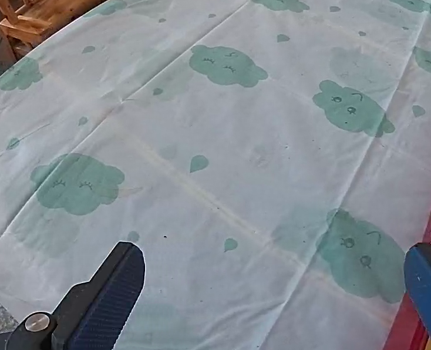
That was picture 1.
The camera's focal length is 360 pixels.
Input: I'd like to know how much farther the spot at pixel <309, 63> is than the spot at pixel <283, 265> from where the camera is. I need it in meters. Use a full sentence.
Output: Behind the spot at pixel <283, 265>, at a greater camera distance, sits the spot at pixel <309, 63>, by 0.092 meters.
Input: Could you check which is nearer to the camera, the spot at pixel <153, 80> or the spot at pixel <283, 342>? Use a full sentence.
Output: Comparing the spot at pixel <153, 80> with the spot at pixel <283, 342>, the nearer to the camera is the spot at pixel <283, 342>.
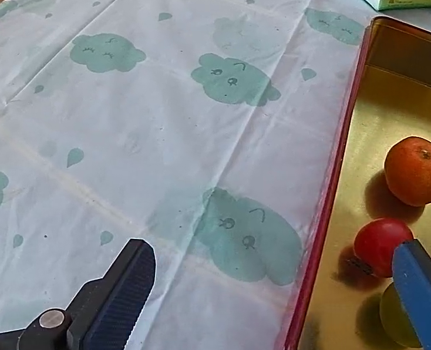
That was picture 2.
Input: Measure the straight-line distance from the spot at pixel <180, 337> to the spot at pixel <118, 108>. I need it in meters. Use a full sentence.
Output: The distance from the spot at pixel <180, 337> to the spot at pixel <118, 108> is 0.149 meters.
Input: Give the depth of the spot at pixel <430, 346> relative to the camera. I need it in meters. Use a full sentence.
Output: Measured from the camera, the spot at pixel <430, 346> is 0.074 meters away.
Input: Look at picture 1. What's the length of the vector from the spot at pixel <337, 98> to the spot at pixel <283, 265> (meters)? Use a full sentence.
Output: The vector from the spot at pixel <337, 98> to the spot at pixel <283, 265> has a length of 0.139 meters.
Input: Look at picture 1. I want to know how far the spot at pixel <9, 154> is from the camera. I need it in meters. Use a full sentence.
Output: From where the picture was taken, the spot at pixel <9, 154> is about 0.248 meters away.
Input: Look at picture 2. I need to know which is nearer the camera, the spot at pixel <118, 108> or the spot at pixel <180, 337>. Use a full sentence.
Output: Measured from the camera, the closer of the spot at pixel <118, 108> and the spot at pixel <180, 337> is the spot at pixel <180, 337>.
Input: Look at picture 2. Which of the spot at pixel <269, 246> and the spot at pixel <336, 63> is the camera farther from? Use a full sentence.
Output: Given the spot at pixel <269, 246> and the spot at pixel <336, 63>, the farther one from the lens is the spot at pixel <336, 63>.
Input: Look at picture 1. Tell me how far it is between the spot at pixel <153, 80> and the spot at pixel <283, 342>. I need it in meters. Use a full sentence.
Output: The spot at pixel <153, 80> and the spot at pixel <283, 342> sit about 0.212 meters from each other.
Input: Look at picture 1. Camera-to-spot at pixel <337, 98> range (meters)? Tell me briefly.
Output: The depth of the spot at pixel <337, 98> is 0.259 meters.
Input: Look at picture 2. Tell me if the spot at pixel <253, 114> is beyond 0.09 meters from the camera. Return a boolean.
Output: true
